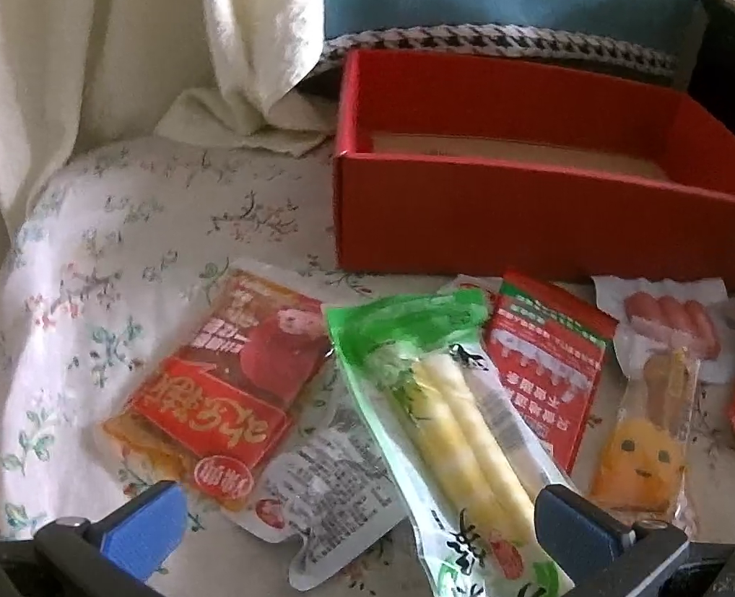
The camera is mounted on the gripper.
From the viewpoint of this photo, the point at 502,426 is 7 in away.
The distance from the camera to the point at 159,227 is 12 in.
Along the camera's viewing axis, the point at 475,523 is 6 in out.
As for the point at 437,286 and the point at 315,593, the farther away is the point at 437,286.
